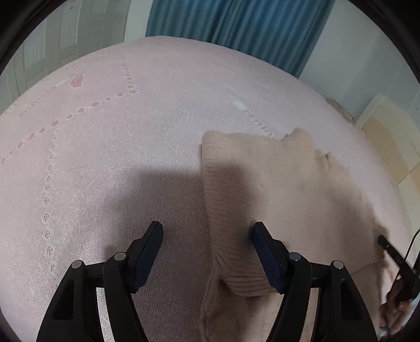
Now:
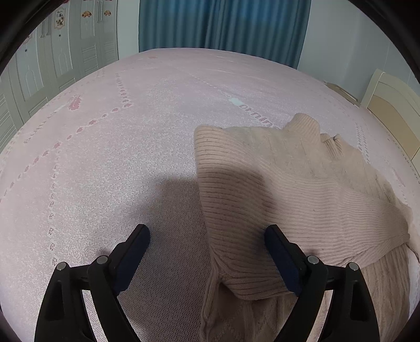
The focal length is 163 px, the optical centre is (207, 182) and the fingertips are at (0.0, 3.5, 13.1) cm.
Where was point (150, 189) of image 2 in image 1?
[155, 184]
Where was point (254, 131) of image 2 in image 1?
[256, 141]
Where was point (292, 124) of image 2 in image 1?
[290, 138]
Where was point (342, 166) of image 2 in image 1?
[330, 183]
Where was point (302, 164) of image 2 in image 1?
[295, 177]
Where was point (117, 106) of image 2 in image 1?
[122, 91]
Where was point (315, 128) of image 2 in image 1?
[311, 144]
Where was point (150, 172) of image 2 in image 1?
[155, 166]
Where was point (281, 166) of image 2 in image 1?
[277, 177]
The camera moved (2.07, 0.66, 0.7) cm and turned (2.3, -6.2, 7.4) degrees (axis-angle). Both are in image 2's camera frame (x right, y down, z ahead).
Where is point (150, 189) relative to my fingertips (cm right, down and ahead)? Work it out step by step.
In image 1: (155, 184)
Lens distortion: small
Without the rotation = (155, 184) rotated by (-2.3, 6.2, -7.4) degrees = (175, 196)
Parallax in x = 175 − 150 = 25 px
Pixels from centre = 175 − 207 = -32 px
Depth = (focal length × move right − pixels from centre × move ahead) ÷ parallax = (163 × 2.07 − (-32) × 0.7) ÷ 25 = (337.41 − (-22.4)) ÷ 25 = 359.81 ÷ 25 = 14.4 cm
Right of the camera ≈ -5.3 cm
Down from the camera ≈ 0.6 cm
Offset = (right, down, depth) − fingertips = (-5.3, 0.6, 14.4) − (0.0, 3.5, 13.1) = (-5.3, -2.9, 1.3) cm
Between the fingers? no
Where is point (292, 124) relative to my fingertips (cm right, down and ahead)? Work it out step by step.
In image 1: (290, 138)
Lens distortion: too large to triangulate
Depth by eye ≈ 20.7 cm
Right of the camera ≈ 12.5 cm
Down from the camera ≈ -8.6 cm
Offset = (right, down, depth) − fingertips = (12.5, -8.6, 20.7) − (0.0, 3.5, 13.1) = (12.5, -12.1, 7.6) cm
Between the fingers? no
